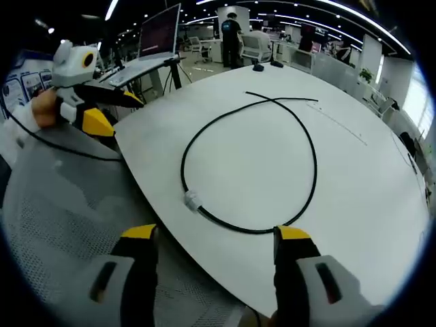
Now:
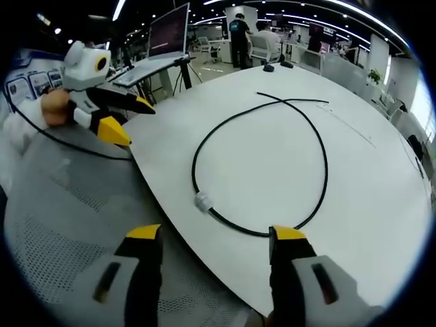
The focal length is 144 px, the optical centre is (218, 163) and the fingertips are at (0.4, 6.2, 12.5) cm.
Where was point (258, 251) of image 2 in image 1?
[248, 248]
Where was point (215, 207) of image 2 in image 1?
[205, 206]
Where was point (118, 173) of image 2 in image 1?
[109, 174]
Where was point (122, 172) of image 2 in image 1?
[113, 173]
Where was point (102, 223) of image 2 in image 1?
[95, 224]
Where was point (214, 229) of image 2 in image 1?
[205, 227]
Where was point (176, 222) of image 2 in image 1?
[166, 221]
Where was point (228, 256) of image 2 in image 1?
[219, 254]
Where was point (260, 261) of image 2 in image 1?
[251, 259]
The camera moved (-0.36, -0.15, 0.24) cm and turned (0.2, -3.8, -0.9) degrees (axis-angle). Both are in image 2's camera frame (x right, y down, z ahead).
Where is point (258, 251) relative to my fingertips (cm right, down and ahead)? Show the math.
Match in image 1: (248, 248)
Lens distortion: too large to triangulate
Depth by eye ≈ 17.5 cm
Right of the camera ≈ 5.9 cm
Down from the camera ≈ 12.8 cm
Offset = (right, down, depth) - fingertips = (5.9, 12.8, 17.5) - (0.4, 6.2, 12.5) = (5.5, 6.6, 5.0) cm
Would closing now pinch that exact spot? no
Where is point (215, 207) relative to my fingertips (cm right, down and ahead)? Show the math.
Match in image 1: (205, 206)
Lens distortion: small
Corrected for the turn = (205, 206) rotated by (-0.2, 3.8, 0.9) degrees = (214, 206)
Parallax in x = 214 - 215 = -1 px, too small to triangulate
Depth by eye ≈ 22.7 cm
Right of the camera ≈ -0.4 cm
Down from the camera ≈ 7.2 cm
Offset = (right, down, depth) - fingertips = (-0.4, 7.2, 22.7) - (0.4, 6.2, 12.5) = (-0.8, 1.0, 10.2) cm
Would closing now pinch that exact spot? no
